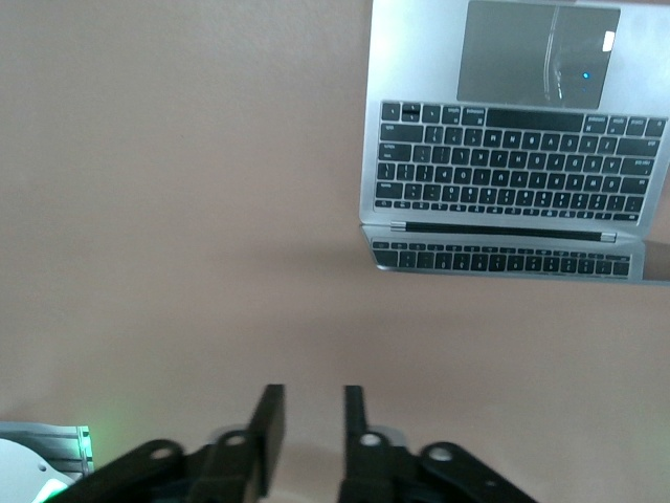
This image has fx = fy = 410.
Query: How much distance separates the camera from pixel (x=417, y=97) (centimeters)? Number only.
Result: 37.6
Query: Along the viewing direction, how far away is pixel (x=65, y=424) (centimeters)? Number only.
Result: 49.2
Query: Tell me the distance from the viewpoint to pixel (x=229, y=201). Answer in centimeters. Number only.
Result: 41.1
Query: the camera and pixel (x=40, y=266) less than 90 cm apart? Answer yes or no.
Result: Yes
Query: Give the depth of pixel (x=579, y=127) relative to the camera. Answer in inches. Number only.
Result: 15.1
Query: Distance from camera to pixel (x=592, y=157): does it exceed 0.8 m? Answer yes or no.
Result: No
